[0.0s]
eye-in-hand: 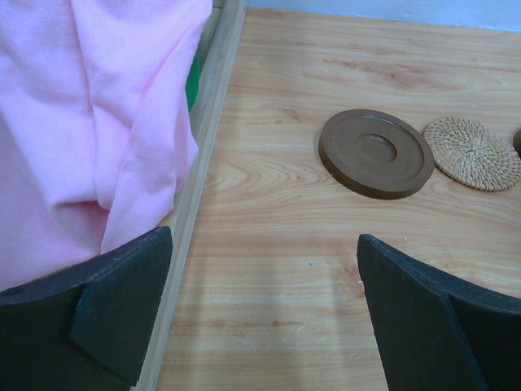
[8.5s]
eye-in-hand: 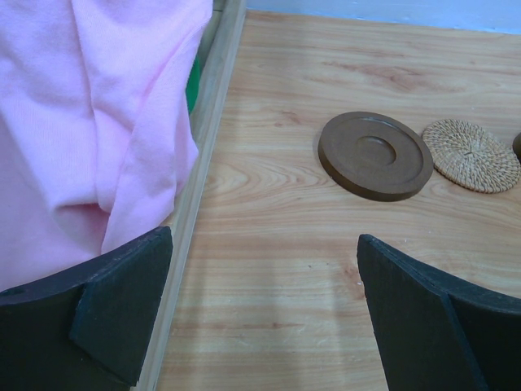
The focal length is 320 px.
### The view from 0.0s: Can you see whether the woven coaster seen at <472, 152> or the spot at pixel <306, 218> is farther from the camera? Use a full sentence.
Of the woven coaster seen at <472, 152> and the spot at pixel <306, 218>, the one sitting further away is the woven coaster seen at <472, 152>.

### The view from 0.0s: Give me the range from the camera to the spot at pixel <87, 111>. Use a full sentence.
The estimated depth of the spot at pixel <87, 111> from the camera is 18 centimeters.

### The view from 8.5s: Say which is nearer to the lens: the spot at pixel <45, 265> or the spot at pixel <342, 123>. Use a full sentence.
Of the spot at pixel <342, 123> and the spot at pixel <45, 265>, the one nearer the lens is the spot at pixel <45, 265>.

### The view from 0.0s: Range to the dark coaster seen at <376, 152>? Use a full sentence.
The estimated depth of the dark coaster seen at <376, 152> from the camera is 30 centimeters.

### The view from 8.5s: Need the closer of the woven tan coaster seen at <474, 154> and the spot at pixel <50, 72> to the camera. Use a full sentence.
Of the woven tan coaster seen at <474, 154> and the spot at pixel <50, 72>, the camera is closer to the spot at pixel <50, 72>.

